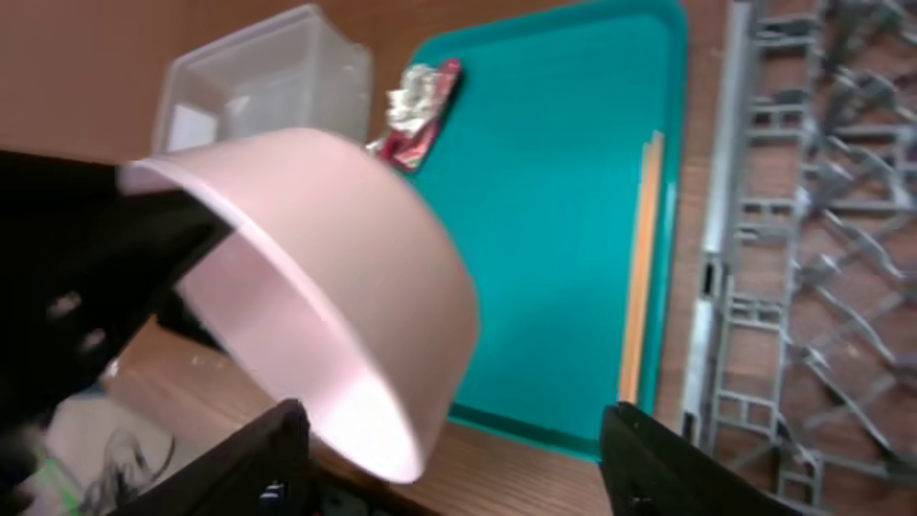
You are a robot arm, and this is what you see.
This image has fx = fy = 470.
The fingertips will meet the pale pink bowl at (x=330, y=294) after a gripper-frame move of 25 millimeters left, 25 millimeters up and 10 millimeters forward.
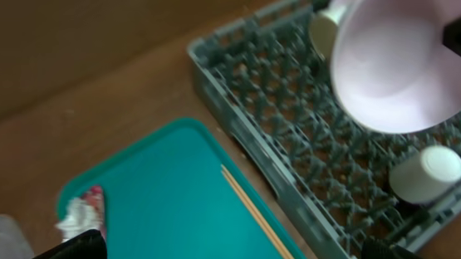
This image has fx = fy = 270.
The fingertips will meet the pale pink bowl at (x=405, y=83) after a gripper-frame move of 182 millimeters right, 11 millimeters up and 216 millimeters forward.
